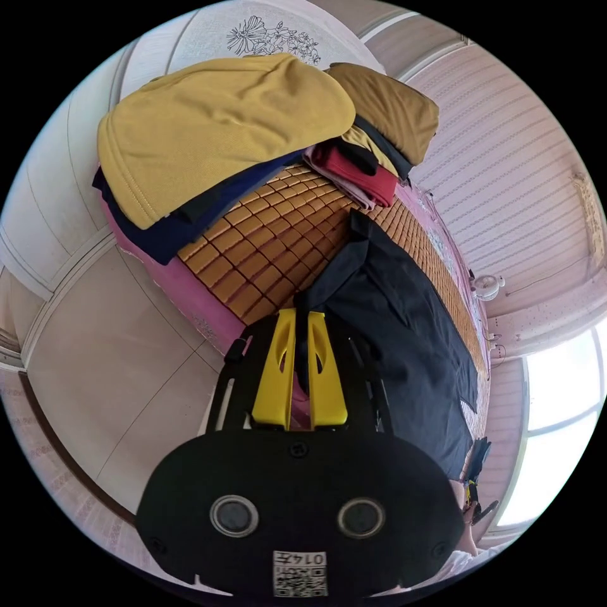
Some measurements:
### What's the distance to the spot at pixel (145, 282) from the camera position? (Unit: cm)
62.0cm

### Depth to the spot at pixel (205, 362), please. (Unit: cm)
68.1cm

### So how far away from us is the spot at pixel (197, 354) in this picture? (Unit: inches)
26.5in

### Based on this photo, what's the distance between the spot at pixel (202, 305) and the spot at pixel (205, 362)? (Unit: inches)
23.3in

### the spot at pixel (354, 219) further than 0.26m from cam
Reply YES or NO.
YES

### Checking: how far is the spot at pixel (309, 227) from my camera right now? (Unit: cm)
33.0cm

